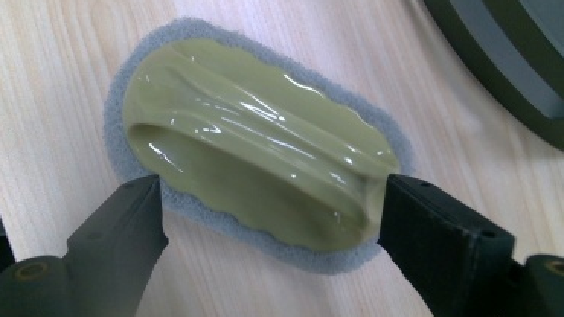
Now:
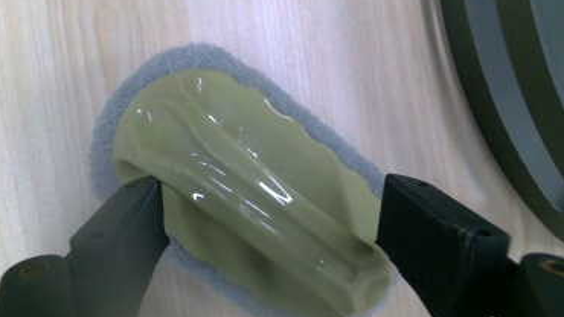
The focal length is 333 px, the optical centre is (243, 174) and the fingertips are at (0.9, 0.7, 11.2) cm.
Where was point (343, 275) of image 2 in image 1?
[354, 185]
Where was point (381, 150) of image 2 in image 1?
[369, 89]
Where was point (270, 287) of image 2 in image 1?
[292, 222]
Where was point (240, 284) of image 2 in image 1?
[261, 228]
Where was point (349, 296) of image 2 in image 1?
[362, 206]
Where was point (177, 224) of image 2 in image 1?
[192, 182]
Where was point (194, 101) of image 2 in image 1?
[186, 59]
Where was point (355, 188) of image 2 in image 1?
[349, 119]
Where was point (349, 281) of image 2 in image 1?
[360, 189]
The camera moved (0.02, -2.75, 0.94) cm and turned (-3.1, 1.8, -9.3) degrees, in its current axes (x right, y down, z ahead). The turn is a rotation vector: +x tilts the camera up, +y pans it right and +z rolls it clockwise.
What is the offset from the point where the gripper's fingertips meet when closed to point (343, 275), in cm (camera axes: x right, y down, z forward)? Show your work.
Match in image 1: (354, 185)
Lens distortion: small
Without the rotation = (354, 185) rotated by (3.1, -1.8, 9.3) degrees = (341, 184)
Parallax in y = 184 - 275 = -91 px
Pixels from centre = 184 - 174 = 10 px
Depth = (focal length * move down - pixels from centre * move ahead) / parallax = (333 * (-2.75) - 10 * 0.94) / (-91) = (-915.75 - 9.4) / (-91) = -925.15 / (-91) = 10.2 cm
Right of the camera = (x - centre x) * depth / focal length = (343 - 243) * 10.2 / 333 = 3.1 cm
Down from the camera = (y - centre y) * depth / focal length = (275 - 174) * 10.2 / 333 = 3.1 cm
From the fingertips = (right, down, depth) - fingertips = (3.1, 3.1, 10.2) - (0.9, 0.7, 11.2) = (2.2, 2.4, -1.0) cm
Between the fingers? no
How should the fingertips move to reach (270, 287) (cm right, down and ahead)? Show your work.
Match in image 1: (292, 222)
Lens distortion: small
Without the rotation = (292, 222) rotated by (3.1, -1.8, 9.3) degrees = (274, 210)
Parallax in y = 210 - 287 = -77 px
Pixels from centre = 210 - 174 = 36 px
Depth = (focal length * move down - pixels from centre * move ahead) / parallax = (333 * (-2.75) - 36 * 0.94) / (-77) = (-915.75 - 33.84) / (-77) = -949.59 / (-77) = 12.3 cm
Right of the camera = (x - centre x) * depth / focal length = (270 - 243) * 12.3 / 333 = 1.0 cm
Down from the camera = (y - centre y) * depth / focal length = (287 - 174) * 12.3 / 333 = 4.2 cm
From the fingertips = (right, down, depth) - fingertips = (1.0, 4.2, 12.3) - (0.9, 0.7, 11.2) = (0.1, 3.5, 1.1) cm
Between the fingers? no
